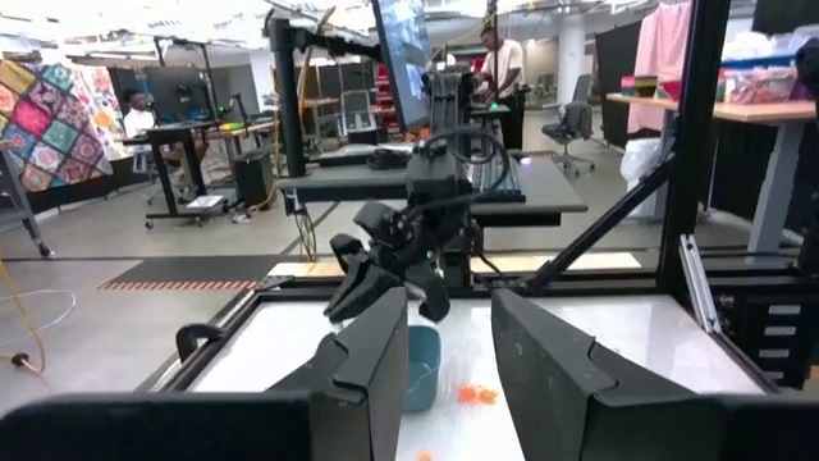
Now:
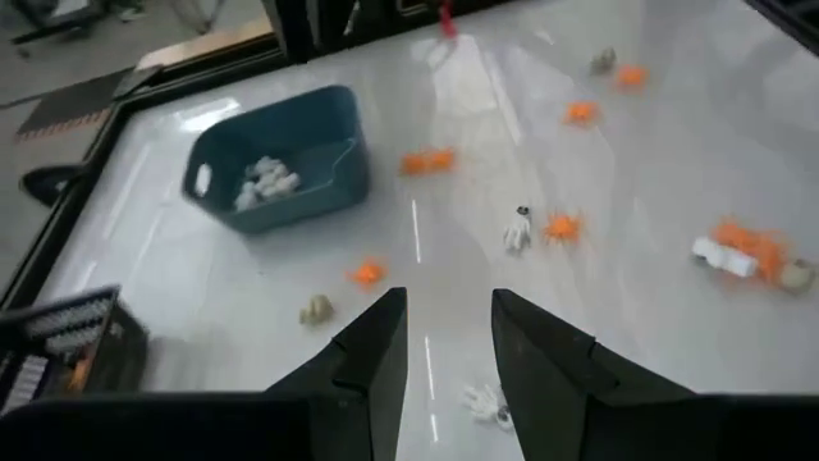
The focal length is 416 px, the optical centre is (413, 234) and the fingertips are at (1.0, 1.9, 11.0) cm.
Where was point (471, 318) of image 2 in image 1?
out of view
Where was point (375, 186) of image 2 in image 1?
[437, 401]
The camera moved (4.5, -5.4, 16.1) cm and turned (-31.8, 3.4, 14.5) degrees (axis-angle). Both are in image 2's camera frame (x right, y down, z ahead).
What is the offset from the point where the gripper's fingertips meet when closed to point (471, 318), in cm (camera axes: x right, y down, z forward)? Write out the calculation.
In image 1: out of view, so can't triangulate
Depth by eye ≈ 27.4 cm
Right of the camera = (x − centre x) × depth / focal length = (471 − 413) × 27.4 / 416 = 3.8 cm
Down from the camera = (y − centre y) × depth / focal length = (318 − 234) × 27.4 / 416 = 5.5 cm
Offset = (right, down, depth) − fingertips = (3.8, 5.5, 27.4) − (1.0, 1.9, 11.0) = (2.8, 3.6, 16.4) cm
Between the fingers? no
